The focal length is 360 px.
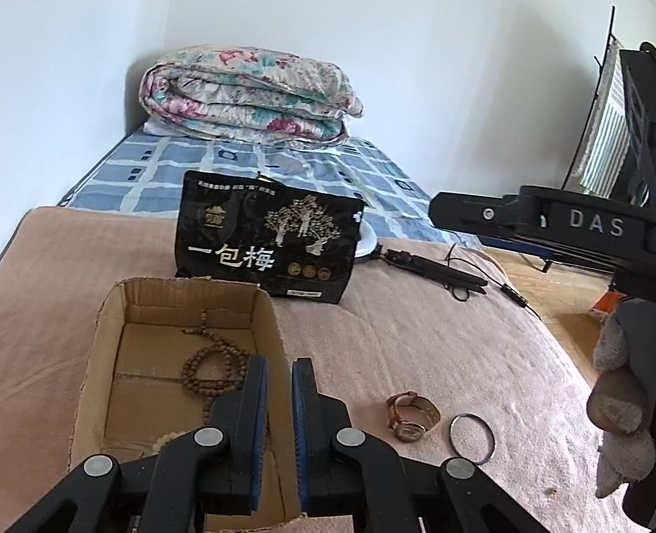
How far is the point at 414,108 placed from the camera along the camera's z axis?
168.5 centimetres

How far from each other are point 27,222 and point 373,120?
62.74 inches

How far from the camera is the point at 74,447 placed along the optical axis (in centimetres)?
17.9

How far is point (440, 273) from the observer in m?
0.643

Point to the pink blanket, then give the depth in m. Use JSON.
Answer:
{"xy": [421, 329], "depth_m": 0.516}

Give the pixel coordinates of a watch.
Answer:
(412, 417)

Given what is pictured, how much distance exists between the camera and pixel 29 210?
44.7 cm

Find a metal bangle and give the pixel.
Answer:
[473,439]

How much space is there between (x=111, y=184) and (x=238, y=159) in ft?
1.284

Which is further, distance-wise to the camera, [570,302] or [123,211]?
[570,302]

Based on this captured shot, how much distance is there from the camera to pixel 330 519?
0.251 metres

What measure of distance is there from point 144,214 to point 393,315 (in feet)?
1.539

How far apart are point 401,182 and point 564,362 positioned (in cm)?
83.7

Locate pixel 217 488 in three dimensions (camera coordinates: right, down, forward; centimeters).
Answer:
(-2.0, 4.4, 5.8)

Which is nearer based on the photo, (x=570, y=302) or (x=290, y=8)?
(x=290, y=8)

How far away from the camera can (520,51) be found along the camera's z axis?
5.146ft

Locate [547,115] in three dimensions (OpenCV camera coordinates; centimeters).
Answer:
(144.8, -95.7, 183.0)

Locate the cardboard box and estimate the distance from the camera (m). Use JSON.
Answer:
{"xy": [92, 375], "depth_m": 0.241}

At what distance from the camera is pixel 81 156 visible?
0.652m

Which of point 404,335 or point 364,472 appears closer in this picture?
point 364,472

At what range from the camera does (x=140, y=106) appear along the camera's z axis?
109.0 cm
